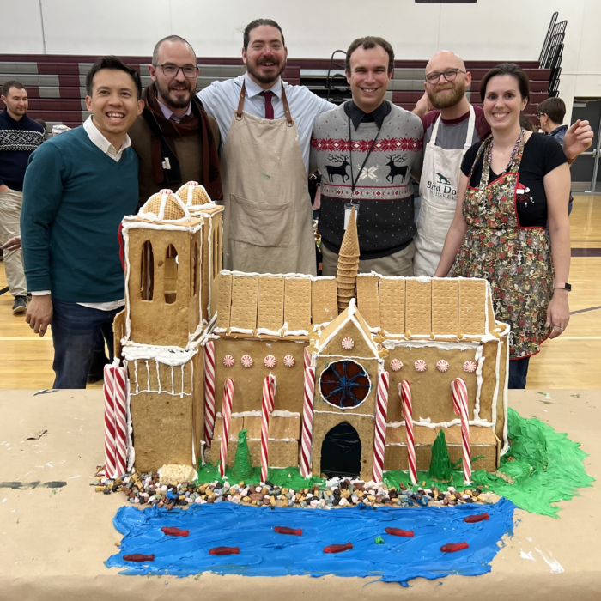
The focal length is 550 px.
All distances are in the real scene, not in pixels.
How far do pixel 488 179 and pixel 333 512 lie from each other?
4.94 feet

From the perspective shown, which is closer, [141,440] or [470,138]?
[141,440]

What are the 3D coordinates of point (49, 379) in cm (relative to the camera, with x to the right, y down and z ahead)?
(-180, 56, 394)

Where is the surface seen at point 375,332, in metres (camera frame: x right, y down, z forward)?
(0.26, 0.11, 1.89)

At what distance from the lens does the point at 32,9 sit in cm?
1051

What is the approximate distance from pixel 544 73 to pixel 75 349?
11758 mm

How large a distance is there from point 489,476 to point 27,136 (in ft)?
17.6

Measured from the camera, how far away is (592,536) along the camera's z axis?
160 cm

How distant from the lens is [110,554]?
152 cm

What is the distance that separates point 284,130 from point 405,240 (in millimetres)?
838

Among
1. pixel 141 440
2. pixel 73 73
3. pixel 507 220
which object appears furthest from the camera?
pixel 73 73

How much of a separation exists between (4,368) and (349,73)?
129 inches

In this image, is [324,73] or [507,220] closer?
[507,220]

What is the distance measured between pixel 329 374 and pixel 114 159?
135 cm

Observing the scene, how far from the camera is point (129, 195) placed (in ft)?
7.79

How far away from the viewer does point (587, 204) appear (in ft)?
43.1

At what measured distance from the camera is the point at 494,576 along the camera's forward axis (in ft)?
4.78

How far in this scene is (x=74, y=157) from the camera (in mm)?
2223

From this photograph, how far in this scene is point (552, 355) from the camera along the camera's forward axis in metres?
4.55

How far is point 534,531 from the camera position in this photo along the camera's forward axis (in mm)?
1612

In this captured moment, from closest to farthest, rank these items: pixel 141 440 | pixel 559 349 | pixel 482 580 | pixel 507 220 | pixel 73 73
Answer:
pixel 482 580
pixel 141 440
pixel 507 220
pixel 559 349
pixel 73 73

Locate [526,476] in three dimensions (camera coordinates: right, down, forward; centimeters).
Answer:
(77, 60, 187)
